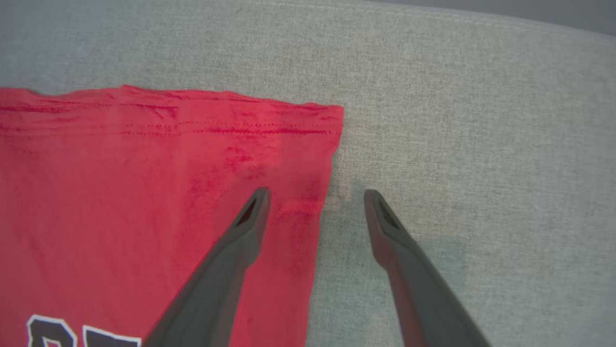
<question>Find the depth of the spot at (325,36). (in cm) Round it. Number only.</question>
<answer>15</answer>
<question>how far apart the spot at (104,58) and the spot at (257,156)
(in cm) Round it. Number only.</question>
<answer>12</answer>
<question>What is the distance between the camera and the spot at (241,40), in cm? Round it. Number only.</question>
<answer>15</answer>
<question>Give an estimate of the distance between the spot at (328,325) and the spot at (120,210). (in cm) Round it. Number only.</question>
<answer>15</answer>
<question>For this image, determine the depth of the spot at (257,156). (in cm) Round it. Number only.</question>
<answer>15</answer>
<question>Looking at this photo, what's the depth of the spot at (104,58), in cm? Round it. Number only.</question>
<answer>15</answer>
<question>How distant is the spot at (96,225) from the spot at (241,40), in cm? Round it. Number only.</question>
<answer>15</answer>
